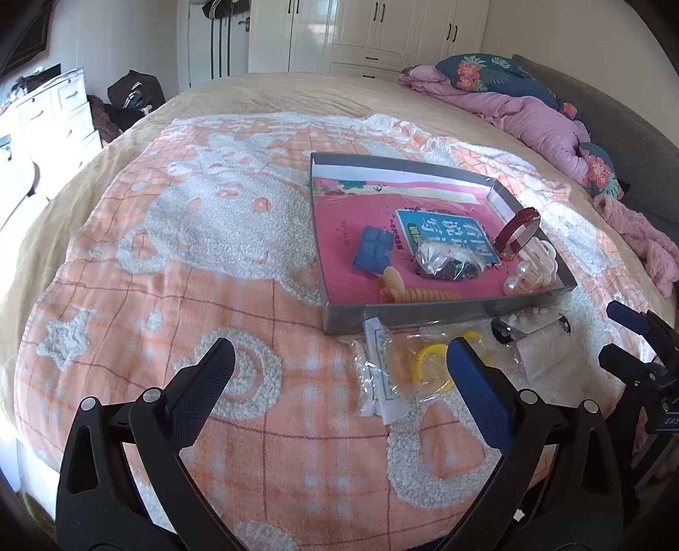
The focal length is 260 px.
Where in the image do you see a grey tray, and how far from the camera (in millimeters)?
[446, 311], 186 millimeters

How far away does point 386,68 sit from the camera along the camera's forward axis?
201.0cm

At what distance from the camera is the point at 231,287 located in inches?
7.82

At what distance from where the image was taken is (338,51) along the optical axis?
1.850m

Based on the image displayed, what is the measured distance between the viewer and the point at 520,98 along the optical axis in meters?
0.824

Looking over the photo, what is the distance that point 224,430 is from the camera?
129 mm

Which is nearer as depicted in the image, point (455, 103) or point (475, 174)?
point (475, 174)

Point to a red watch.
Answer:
(515,233)

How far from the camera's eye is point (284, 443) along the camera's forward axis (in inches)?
5.19

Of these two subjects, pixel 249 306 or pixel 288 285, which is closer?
pixel 249 306

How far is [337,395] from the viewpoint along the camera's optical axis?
0.157 metres

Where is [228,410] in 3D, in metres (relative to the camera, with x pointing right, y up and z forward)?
(-0.070, -0.089, 0.138)

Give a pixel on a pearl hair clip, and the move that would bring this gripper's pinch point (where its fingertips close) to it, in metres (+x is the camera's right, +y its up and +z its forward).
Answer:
(530,324), offset (0.181, -0.017, 0.065)

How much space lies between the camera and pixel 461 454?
0.135 meters

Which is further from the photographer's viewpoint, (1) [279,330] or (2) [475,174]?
(2) [475,174]

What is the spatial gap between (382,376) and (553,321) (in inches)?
7.47

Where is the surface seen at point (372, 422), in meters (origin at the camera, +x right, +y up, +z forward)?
(0.021, -0.098, 0.146)

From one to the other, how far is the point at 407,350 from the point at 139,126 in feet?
2.661

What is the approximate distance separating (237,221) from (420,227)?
201 millimetres

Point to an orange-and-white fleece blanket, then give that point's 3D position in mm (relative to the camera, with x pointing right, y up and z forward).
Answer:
[211,254], at (-117, 15, 220)

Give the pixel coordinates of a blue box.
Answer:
(374,250)

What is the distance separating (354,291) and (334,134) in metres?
0.377

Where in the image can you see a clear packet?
(539,356)
